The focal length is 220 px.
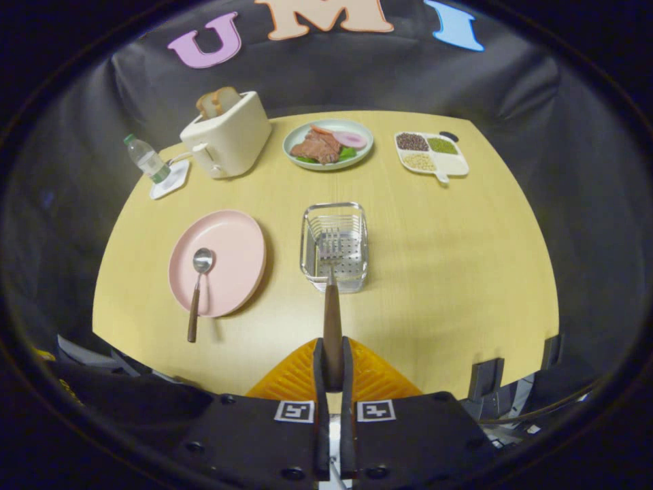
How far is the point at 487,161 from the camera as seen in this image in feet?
1.417

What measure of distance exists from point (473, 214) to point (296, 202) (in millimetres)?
351

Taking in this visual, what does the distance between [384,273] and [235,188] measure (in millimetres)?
388

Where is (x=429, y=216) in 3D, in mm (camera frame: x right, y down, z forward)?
(188, -62, 375)

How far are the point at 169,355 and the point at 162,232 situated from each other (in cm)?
33.0

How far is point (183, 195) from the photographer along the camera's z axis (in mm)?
491

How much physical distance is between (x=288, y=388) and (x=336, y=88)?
32.14 inches

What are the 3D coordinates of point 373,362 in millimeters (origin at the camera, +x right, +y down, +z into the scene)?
(25, 73, 104)

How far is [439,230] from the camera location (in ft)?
1.179

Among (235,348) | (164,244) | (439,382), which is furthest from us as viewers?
(164,244)

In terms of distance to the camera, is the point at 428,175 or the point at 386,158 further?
the point at 386,158

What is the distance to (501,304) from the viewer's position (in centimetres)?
27.8

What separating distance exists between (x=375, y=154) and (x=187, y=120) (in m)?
0.782

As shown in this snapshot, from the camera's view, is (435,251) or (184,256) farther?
(184,256)

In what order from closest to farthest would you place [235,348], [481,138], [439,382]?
[439,382] → [235,348] → [481,138]

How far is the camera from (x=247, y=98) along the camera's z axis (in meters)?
0.385

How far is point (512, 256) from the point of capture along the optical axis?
314mm

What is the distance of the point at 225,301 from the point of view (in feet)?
1.103

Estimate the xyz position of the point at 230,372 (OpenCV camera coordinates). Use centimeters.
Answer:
(-15.9, 23.5, 28.1)

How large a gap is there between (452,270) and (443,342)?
135 millimetres

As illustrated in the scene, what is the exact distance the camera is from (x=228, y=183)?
48.2cm

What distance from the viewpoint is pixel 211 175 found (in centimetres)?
47.0

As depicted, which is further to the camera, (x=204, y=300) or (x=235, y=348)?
(x=204, y=300)
